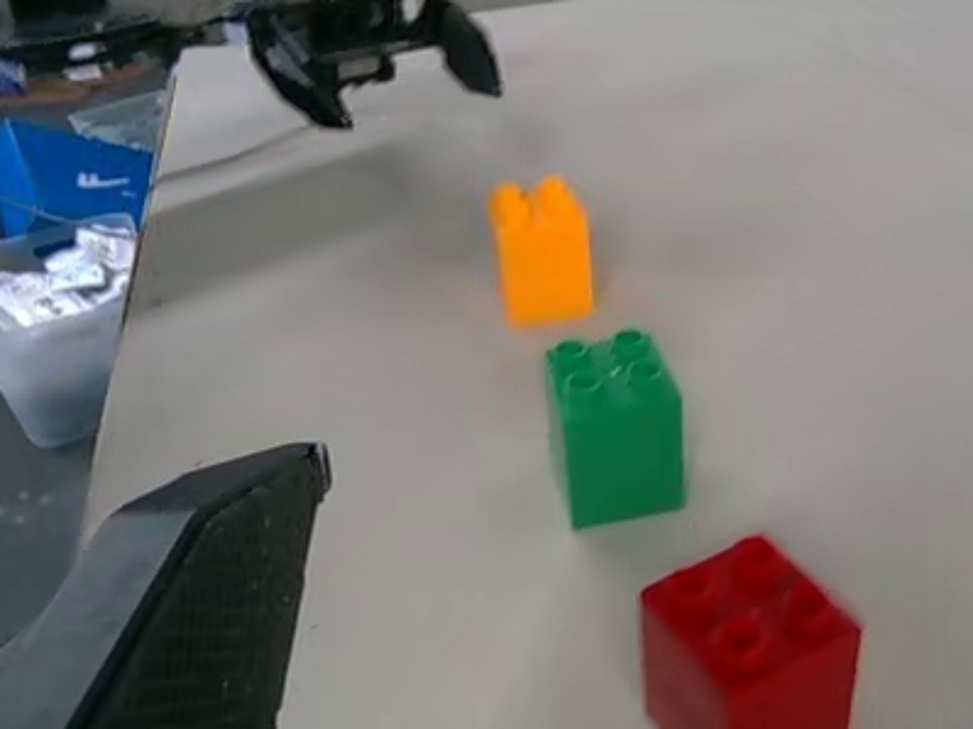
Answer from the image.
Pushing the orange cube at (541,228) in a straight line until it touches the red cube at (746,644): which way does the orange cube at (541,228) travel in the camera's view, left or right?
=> right
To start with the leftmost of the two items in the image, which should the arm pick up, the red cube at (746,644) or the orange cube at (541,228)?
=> the orange cube
